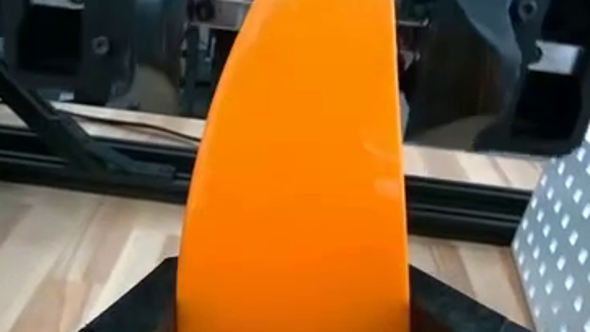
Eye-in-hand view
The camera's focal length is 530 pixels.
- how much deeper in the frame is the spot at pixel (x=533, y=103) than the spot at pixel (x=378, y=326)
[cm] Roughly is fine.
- 10 cm
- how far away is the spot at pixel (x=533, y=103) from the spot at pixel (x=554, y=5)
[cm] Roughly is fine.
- 3 cm
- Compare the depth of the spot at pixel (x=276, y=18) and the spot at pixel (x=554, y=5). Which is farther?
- the spot at pixel (x=554, y=5)
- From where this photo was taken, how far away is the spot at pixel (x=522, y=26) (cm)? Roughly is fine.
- 15 cm
